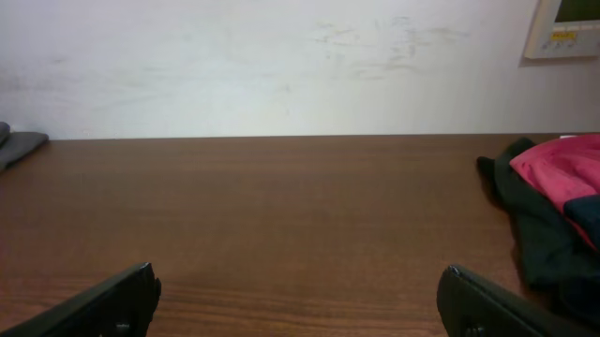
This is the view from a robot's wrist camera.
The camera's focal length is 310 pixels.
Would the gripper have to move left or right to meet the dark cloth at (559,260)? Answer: Right.
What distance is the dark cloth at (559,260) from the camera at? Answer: 0.294 meters.
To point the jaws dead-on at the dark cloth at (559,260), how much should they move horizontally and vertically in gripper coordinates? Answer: 0.254 meters to the right / 0.133 meters down.
